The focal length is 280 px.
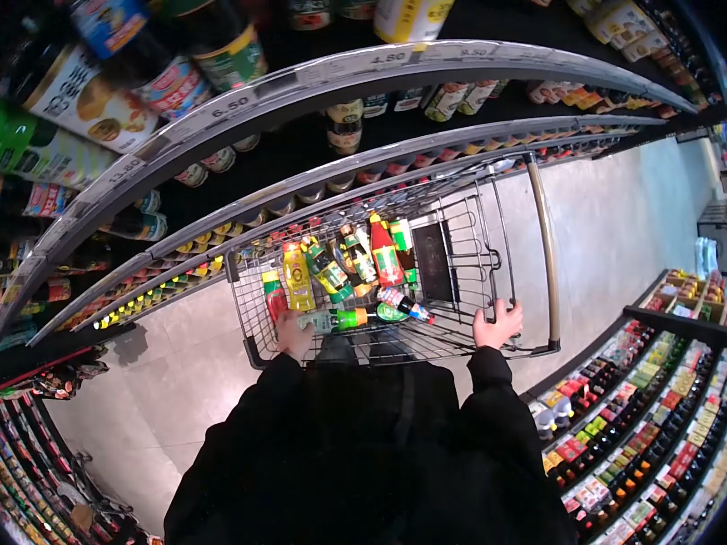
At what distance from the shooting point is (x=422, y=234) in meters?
0.804

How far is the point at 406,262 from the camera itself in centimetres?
89.0

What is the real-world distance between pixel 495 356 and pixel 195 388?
60.88 inches

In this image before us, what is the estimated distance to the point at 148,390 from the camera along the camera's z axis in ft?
4.021

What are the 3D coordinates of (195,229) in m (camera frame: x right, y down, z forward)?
(-0.342, -0.091, 0.493)

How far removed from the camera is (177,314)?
51.06 inches

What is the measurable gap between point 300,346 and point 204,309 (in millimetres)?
1049

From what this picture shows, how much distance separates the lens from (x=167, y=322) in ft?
4.262

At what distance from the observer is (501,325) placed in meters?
0.537

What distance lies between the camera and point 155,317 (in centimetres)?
128.9

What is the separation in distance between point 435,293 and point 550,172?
1.379 meters

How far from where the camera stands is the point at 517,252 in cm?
150.5

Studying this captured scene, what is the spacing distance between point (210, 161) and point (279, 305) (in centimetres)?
52.6

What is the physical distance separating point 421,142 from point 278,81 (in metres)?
0.397

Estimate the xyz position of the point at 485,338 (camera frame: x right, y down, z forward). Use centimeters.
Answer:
(26.6, 14.0, 55.1)

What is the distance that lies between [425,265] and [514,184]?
0.961 m

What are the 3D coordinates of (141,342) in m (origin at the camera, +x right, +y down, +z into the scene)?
(-1.382, 0.425, 1.287)

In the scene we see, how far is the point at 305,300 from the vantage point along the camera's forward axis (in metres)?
0.884
